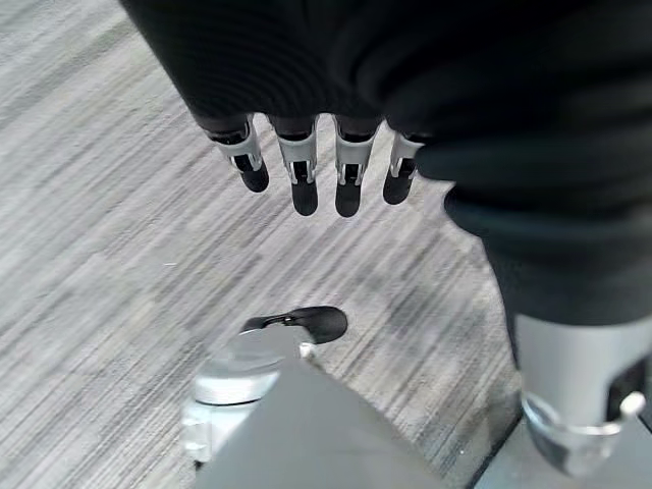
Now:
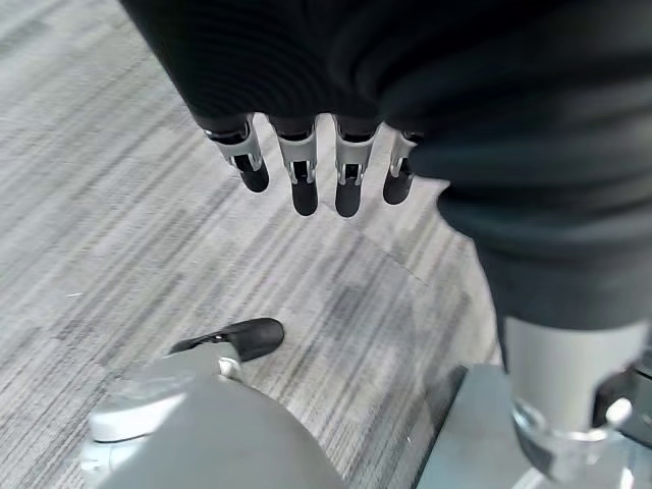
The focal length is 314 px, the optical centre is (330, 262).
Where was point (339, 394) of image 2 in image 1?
[395, 393]
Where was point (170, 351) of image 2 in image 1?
[245, 326]
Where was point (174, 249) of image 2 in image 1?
[256, 231]
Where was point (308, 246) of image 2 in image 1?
[380, 240]
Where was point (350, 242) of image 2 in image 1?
[424, 241]
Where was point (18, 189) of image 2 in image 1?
[132, 165]
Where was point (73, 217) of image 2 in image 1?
[174, 194]
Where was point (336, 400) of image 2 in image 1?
[391, 399]
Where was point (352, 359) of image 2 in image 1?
[412, 360]
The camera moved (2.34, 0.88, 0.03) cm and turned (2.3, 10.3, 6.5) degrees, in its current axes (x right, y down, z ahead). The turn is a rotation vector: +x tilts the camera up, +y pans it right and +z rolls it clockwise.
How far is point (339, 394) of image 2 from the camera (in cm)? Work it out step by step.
Match in image 1: (395, 393)
Lens distortion: small
Corrected for the turn = (395, 393) rotated by (-2.3, -10.3, -6.5) degrees = (353, 400)
Disparity in x = 353 − 339 = 14 px
Pixels from centre = 353 − 330 = 23 px
Depth = (focal length × move right − pixels from centre × move ahead) / disparity = (314 × 2.34 − 23 × 0.03) / 14 = (734.76 − 0.69) / 14 = 734.07 / 14 = 52.4 cm
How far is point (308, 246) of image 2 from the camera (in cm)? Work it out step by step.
Match in image 1: (380, 240)
Lens distortion: small
Corrected for the turn = (380, 240) rotated by (-2.3, -10.3, -6.5) degrees = (321, 251)
Disparity in x = 321 − 308 = 13 px
Pixels from centre = 321 − 330 = -9 px
Depth = (focal length × move right − pixels from centre × move ahead) / disparity = (314 × 2.34 − (-9) × 0.03) / 13 = (734.76 − (-0.27)) / 13 = 735.03 / 13 = 56.5 cm
